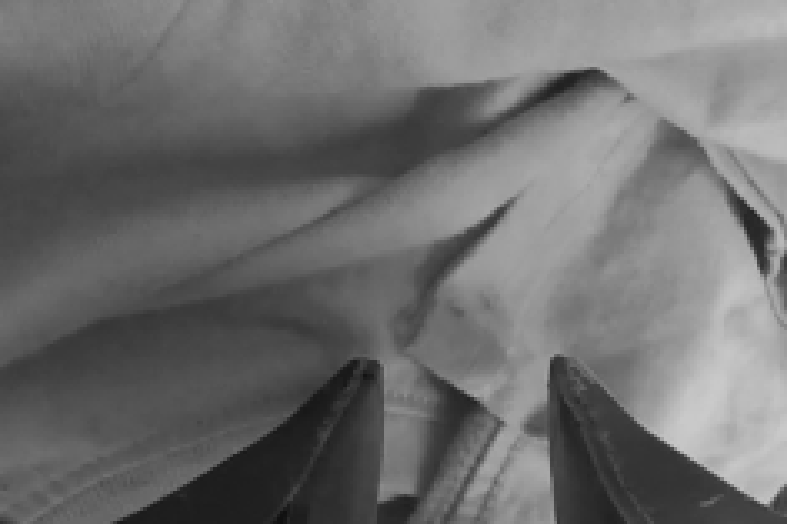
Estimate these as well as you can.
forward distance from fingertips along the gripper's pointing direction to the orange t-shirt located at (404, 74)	6 mm
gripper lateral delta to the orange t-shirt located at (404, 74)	Left: 8 mm
